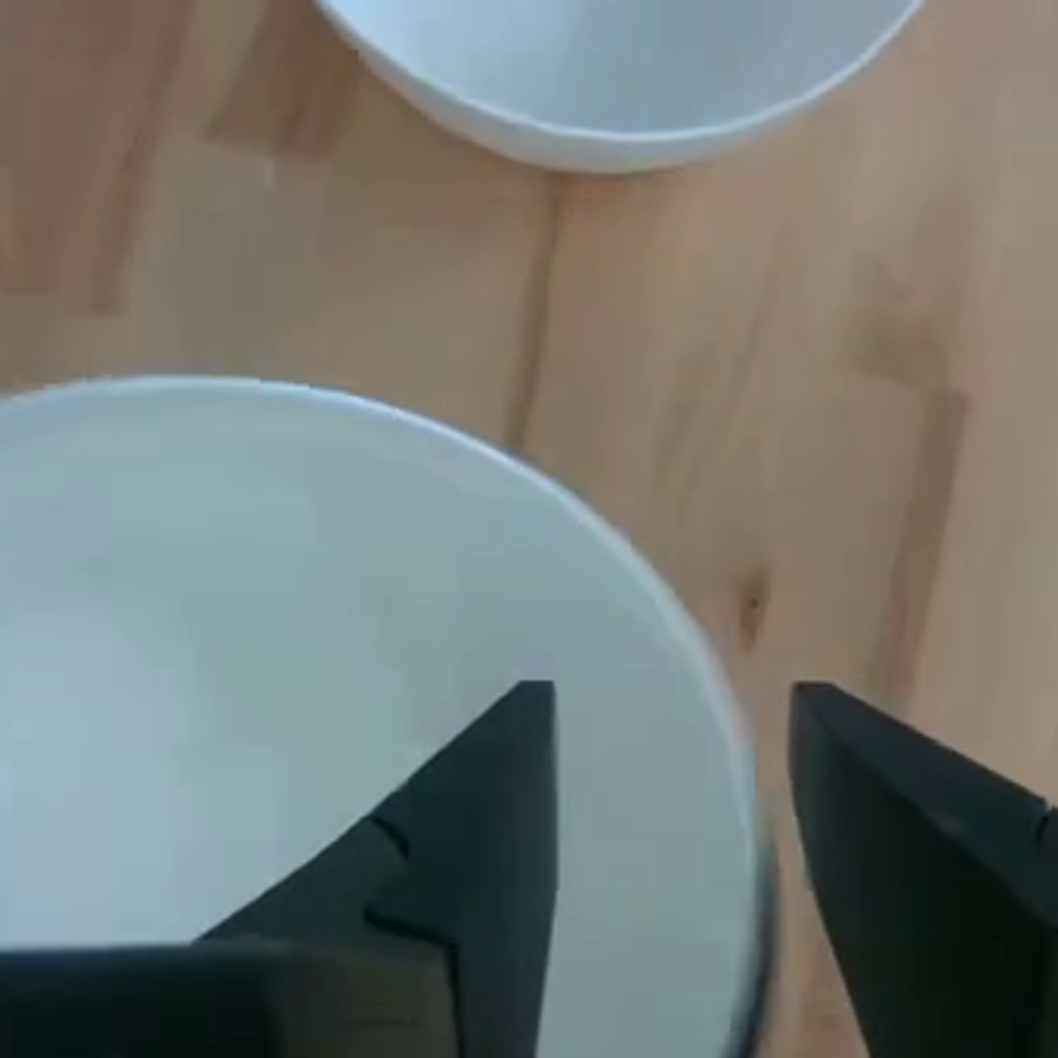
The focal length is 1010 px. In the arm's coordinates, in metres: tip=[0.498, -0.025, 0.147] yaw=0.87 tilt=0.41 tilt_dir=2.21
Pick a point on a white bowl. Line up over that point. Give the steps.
White bowl: at (601, 88)
Going straight down, the gripper lands at: (587, 648)
Error right in the picture: about 0.003 m
Error up in the picture: about 0.144 m
Picture right, in the arm's axes = (cos(yaw), sin(yaw)) = (cos(0.87), sin(0.87)) = (0.645, 0.764)
Picture up, in the arm's axes = (-sin(yaw), cos(yaw)) = (-0.764, 0.645)
Move = error right * picture right + error up * picture up = 0.003 * (0.645, 0.764) + 0.144 * (-0.764, 0.645) = (-0.108, 0.095) m
Goal = tip + move = (0.498, -0.025) + (-0.108, 0.095) = (0.390, 0.070) m
Distance to move = sqrt((-0.108)^2 + 0.095^2) = 0.144 m
Already lined up (within 0.02 m)? 0.144 >= 0.02, so no
